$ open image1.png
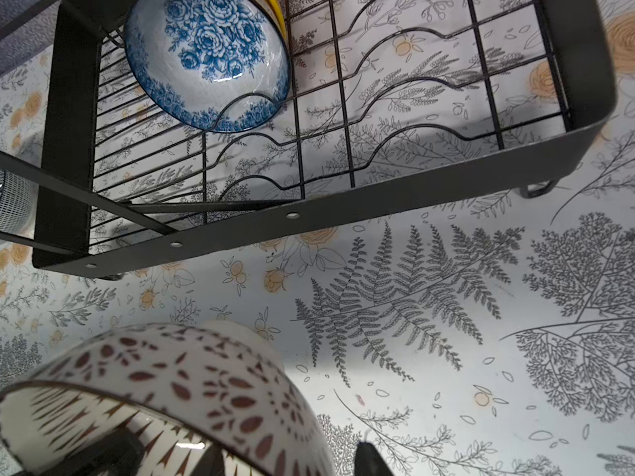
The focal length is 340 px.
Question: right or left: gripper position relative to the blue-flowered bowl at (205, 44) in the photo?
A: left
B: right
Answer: B

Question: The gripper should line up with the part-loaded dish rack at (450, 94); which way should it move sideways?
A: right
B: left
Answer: A

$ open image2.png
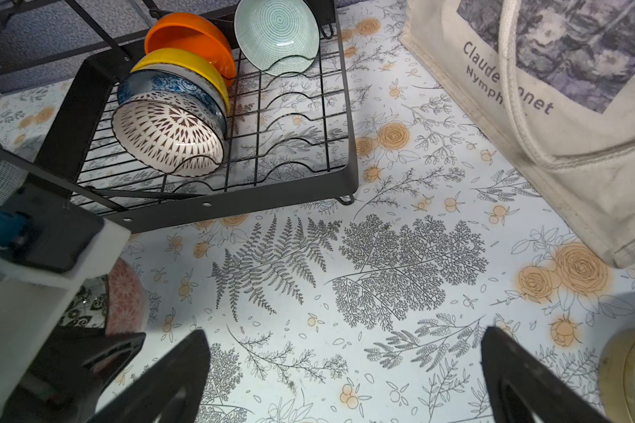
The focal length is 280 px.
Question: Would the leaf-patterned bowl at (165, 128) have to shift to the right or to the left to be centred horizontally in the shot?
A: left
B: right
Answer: B

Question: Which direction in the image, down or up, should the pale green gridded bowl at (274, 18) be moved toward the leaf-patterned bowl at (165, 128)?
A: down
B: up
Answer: A

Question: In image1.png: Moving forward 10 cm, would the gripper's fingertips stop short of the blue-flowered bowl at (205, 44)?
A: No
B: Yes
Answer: B

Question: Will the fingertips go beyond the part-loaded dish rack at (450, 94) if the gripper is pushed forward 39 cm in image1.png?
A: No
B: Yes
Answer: B

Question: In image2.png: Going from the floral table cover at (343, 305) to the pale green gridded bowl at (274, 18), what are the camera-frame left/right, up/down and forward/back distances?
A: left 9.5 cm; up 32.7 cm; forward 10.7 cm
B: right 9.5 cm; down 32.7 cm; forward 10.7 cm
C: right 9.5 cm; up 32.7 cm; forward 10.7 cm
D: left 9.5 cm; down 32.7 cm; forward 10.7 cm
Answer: A

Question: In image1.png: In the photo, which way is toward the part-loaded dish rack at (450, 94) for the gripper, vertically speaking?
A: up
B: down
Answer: A

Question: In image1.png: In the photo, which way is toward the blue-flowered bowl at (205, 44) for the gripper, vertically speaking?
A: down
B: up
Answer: B

